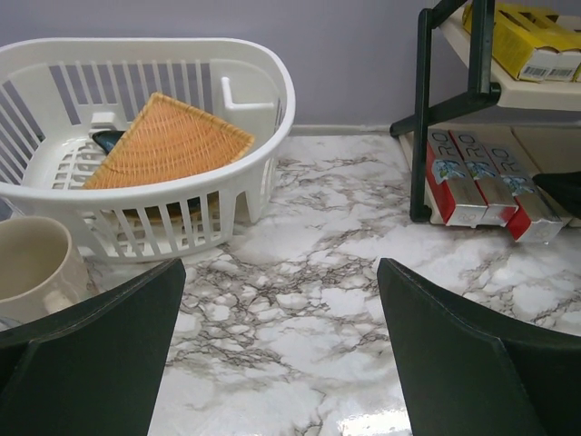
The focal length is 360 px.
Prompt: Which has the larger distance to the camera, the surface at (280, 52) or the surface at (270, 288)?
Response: the surface at (280, 52)

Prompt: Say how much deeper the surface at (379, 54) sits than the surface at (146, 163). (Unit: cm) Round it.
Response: around 10 centimeters

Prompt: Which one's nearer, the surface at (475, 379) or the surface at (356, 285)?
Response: the surface at (475, 379)

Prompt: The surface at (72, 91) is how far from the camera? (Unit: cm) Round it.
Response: around 55 centimeters

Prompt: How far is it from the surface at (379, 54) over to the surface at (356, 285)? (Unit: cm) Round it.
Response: around 41 centimeters

